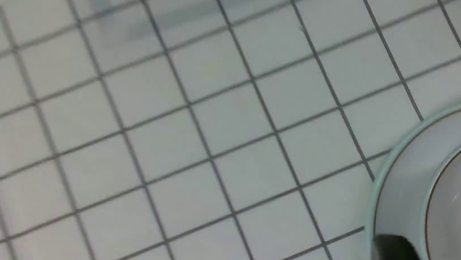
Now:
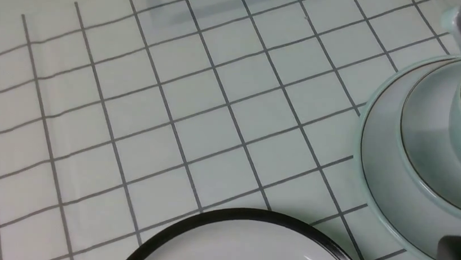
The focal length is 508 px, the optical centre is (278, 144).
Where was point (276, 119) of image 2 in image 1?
[270, 179]
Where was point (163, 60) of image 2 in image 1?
[124, 95]
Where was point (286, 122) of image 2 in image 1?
[282, 182]
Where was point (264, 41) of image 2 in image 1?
[250, 66]
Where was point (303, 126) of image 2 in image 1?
[303, 188]
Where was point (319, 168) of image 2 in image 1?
[324, 244]
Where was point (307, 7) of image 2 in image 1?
[302, 11]
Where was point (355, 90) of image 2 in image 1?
[364, 138]
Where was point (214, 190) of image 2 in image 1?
out of view
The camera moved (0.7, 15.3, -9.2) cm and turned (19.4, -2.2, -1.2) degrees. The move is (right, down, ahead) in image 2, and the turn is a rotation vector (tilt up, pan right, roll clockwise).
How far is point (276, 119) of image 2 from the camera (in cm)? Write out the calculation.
Same point in image 1: (270, 179)
Lens distortion: small
Without the rotation = (270, 179) rotated by (-19.4, 2.2, 1.2) degrees = (287, 363)
Disparity in y = 363 - 119 = 244 px
Pixels from centre = 363 - 144 = 219 px
Depth = (focal length · move down - pixels from centre · move ahead) / disparity = (508 · 15.3 - 219 · (-9.2)) / 244 = (7772.4 - (-2014.8)) / 244 = 9787.2 / 244 = 40.1 cm
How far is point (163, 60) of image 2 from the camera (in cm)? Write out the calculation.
Same point in image 1: (124, 95)
Lens distortion: small
Without the rotation = (124, 95) rotated by (-19.4, 2.2, 1.2) degrees = (141, 266)
Disparity in y = 266 - 60 = 206 px
Pixels from centre = 266 - 144 = 122 px
Depth = (focal length · move down - pixels from centre · move ahead) / disparity = (508 · 15.3 - 122 · (-9.2)) / 206 = (7772.4 - (-1122.4)) / 206 = 8894.8 / 206 = 43.2 cm
